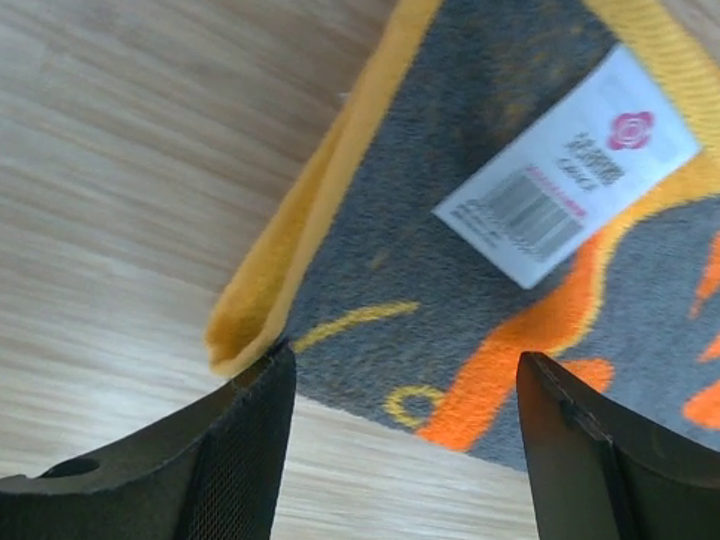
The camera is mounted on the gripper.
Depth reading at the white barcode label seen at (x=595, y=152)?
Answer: About 13.7 cm
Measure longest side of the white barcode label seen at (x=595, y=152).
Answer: About 5.5 cm
